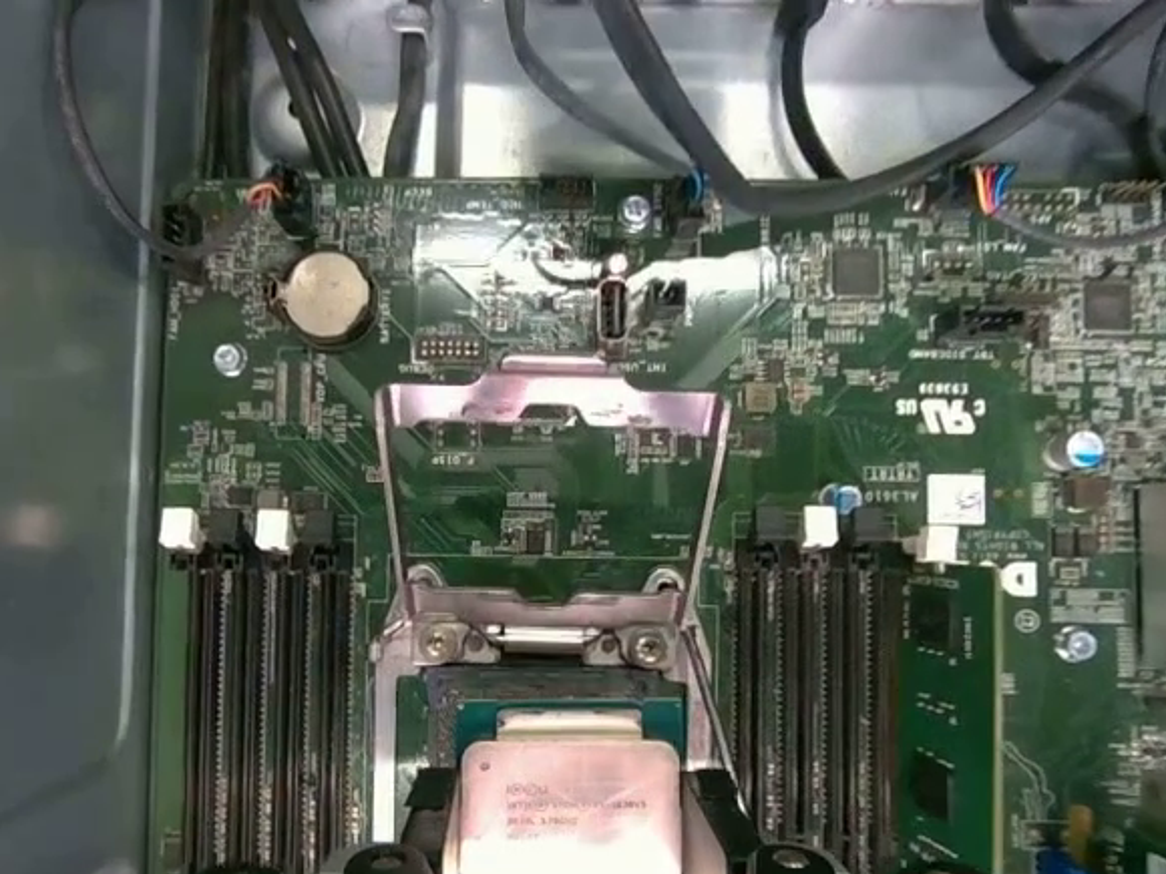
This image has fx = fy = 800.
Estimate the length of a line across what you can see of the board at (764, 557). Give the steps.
Actual size ≈ 20.9 cm
Edges: (205, 534), (1151, 574)
Size in the image = √((1151 − 205)² + (574 − 534)²) = 947 px
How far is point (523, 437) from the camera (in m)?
0.185
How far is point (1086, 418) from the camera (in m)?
0.182
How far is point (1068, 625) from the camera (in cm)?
17.9
